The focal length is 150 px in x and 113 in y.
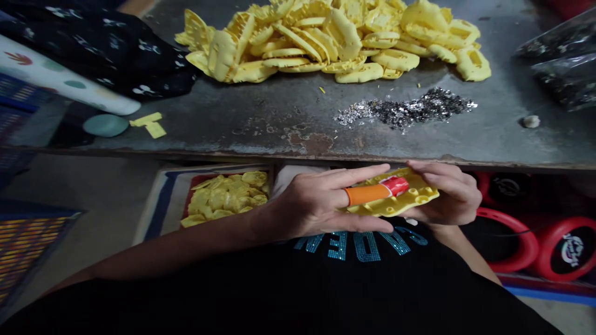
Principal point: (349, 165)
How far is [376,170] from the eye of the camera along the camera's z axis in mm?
164

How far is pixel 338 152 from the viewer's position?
0.990 feet

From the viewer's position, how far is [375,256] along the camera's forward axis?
0.144 meters

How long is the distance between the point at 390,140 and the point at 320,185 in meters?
0.227

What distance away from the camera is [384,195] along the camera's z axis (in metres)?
0.141

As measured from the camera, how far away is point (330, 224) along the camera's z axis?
0.448ft

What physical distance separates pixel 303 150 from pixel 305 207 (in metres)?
0.214

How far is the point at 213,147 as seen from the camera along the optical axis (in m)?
0.316

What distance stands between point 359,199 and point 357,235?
69 mm

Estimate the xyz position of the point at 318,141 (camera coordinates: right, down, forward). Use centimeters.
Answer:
(-6.5, -6.7, 31.2)

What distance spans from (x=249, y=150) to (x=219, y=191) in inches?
22.89

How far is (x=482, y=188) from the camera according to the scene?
2.086ft

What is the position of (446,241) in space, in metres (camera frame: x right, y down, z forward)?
(0.132, 0.137, 0.206)

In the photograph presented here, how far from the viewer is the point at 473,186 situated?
140 mm

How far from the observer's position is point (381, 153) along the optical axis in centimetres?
29.8

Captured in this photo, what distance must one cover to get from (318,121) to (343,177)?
24.1 cm

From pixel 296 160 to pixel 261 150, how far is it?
0.290ft

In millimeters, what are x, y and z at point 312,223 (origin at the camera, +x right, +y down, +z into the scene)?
(-32, 66, 130)
